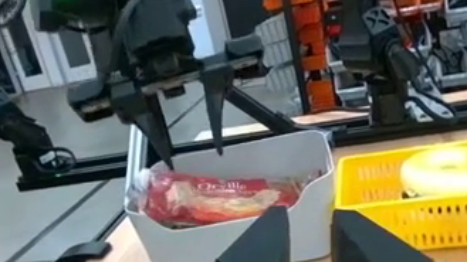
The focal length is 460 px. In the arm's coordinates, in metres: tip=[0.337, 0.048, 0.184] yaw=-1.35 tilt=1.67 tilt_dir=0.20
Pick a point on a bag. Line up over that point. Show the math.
Bag: pixel (212, 194)
Going straight down, the gripper lands: below the picture
Error right in the picture ≈ -0.083 m
Error up in the picture ≈ 0.322 m
Picture right, in the arm's axes = (cos(yaw), sin(yaw)) = (cos(-1.35), sin(-1.35)) = (0.219, -0.976)
Picture up, in the arm's axes = (-sin(yaw), cos(yaw)) = (0.976, 0.219)
Move = error right · picture right + error up · picture up = -0.083 · (0.219, -0.976) + 0.322 · (0.976, 0.219) = (0.296, 0.152) m
New position = tip + move = (0.337, 0.048) + (0.296, 0.152) = (0.633, 0.200) m
Length of the move = √(0.296² + 0.152²) = 0.333 m
Lined up already (within 0.02 m)? 0.333 ≥ 0.02, so no
